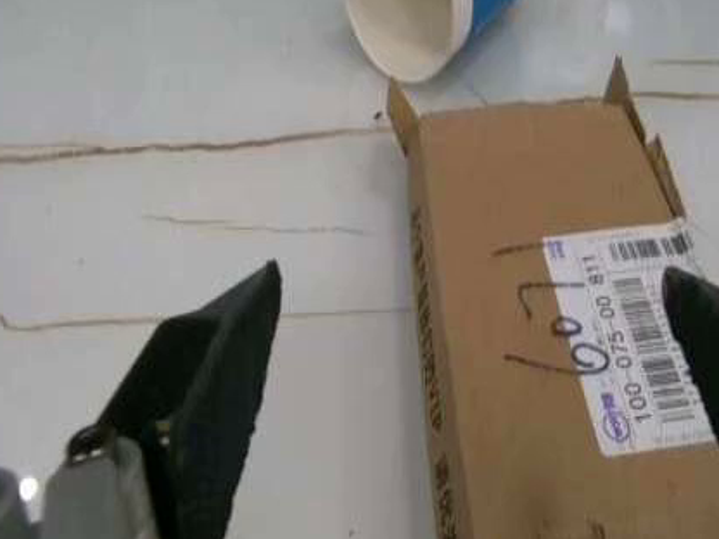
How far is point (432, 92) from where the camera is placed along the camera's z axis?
319mm

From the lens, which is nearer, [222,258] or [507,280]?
[507,280]

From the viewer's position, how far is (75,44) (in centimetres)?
37.0

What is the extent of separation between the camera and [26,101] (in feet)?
1.107

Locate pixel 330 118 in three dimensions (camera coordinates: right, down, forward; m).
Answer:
(-0.015, -0.062, 0.310)

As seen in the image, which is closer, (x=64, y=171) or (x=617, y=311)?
(x=617, y=311)

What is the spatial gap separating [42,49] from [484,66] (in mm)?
275

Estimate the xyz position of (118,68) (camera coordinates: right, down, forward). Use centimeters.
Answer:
(-14.4, -9.1, 35.2)

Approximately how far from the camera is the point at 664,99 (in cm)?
30.3

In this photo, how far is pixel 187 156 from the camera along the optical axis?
0.986 feet

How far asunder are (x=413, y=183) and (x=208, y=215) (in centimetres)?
10.2

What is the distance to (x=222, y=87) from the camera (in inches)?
13.12

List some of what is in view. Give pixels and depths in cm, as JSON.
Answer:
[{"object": "box", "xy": [557, 439], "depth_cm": 15.8}]

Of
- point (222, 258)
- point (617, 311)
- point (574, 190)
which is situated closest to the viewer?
point (617, 311)

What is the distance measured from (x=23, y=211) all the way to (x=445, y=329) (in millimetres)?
220

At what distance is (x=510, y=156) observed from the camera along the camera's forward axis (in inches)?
9.03

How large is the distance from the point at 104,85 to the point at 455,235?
0.239 metres

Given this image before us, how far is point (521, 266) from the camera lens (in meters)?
0.196
